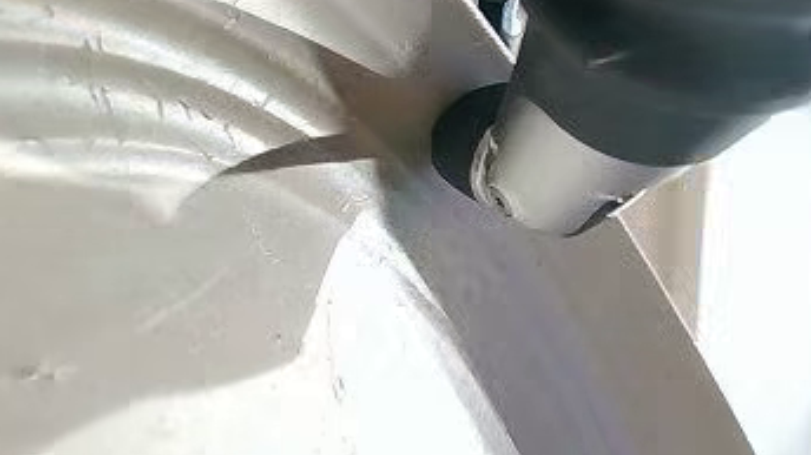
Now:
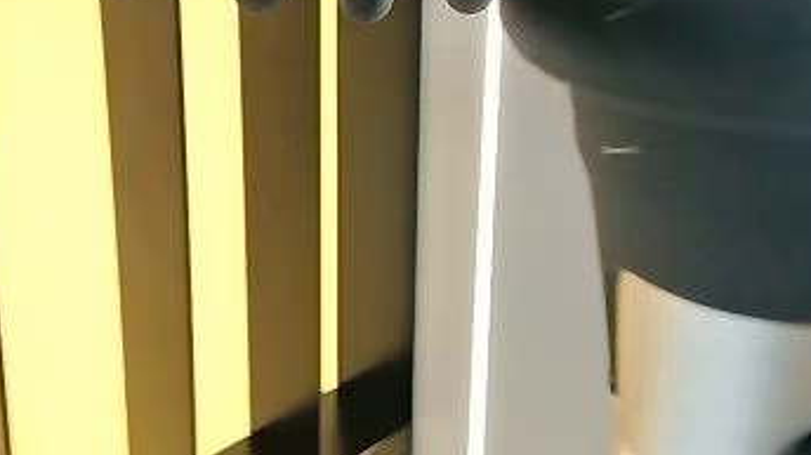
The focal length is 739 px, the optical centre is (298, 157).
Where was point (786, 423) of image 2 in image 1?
moved
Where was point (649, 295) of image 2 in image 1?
on the gripper
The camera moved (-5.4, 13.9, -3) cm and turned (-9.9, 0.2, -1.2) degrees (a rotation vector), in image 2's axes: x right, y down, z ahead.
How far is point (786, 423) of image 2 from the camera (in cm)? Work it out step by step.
Match in image 1: it moved, so can't triangulate
Depth ≈ 7.5 cm
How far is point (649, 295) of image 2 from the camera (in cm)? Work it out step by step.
Match in image 1: it moves with the camera, so can't triangulate
Depth ≈ 7.8 cm
